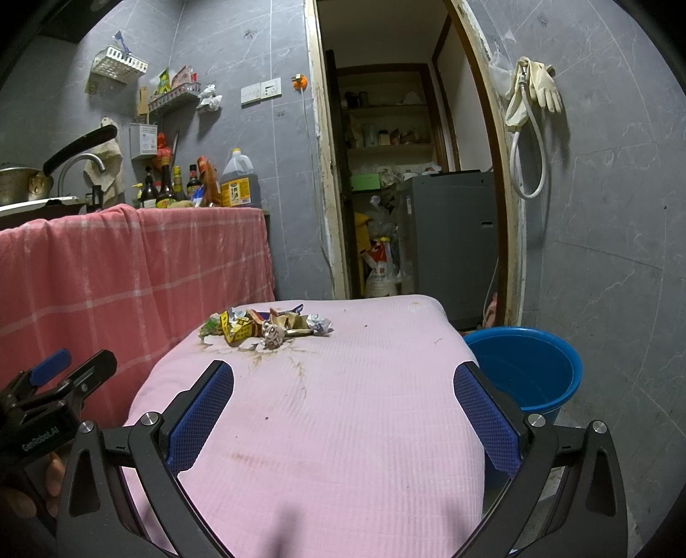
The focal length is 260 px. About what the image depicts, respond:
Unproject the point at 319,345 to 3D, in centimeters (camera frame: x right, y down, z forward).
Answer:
(-2.8, 7.9, 34.5)

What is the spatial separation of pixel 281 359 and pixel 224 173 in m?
0.80

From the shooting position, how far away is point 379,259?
6.043 feet

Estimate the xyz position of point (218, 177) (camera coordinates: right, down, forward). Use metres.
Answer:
(-0.487, -0.434, 0.906)

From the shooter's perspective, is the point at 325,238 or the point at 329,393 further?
the point at 325,238

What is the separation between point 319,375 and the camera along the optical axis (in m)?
0.28

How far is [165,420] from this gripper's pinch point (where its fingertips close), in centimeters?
8.8

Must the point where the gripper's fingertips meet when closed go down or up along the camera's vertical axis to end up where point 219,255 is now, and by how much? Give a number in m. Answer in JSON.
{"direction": "up", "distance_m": 0.112}

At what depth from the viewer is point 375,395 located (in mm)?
238

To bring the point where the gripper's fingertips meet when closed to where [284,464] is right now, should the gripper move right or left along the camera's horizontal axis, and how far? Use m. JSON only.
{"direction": "left", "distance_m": 0.044}

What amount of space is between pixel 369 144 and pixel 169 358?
2.17 metres

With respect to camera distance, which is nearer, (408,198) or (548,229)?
(548,229)

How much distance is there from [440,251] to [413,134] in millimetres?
1310

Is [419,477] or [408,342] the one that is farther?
[408,342]

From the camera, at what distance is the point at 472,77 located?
105.9 centimetres

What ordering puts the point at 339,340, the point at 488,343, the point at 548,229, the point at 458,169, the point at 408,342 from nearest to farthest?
the point at 408,342 → the point at 339,340 → the point at 488,343 → the point at 548,229 → the point at 458,169

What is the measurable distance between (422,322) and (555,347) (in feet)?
1.01

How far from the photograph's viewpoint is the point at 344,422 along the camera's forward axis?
0.21 m

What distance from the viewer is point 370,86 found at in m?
1.84

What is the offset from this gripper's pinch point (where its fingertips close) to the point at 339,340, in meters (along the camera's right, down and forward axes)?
(-0.003, 0.039, 0.235)

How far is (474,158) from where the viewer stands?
1432mm

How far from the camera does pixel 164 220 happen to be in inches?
15.44

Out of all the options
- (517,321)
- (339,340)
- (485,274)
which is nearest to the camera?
(339,340)

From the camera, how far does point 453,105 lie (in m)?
1.51

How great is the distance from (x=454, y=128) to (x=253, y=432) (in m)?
2.21

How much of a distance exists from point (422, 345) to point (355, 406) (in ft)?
0.44

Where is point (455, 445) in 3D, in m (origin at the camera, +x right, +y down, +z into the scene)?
(0.088, 0.122, 0.161)
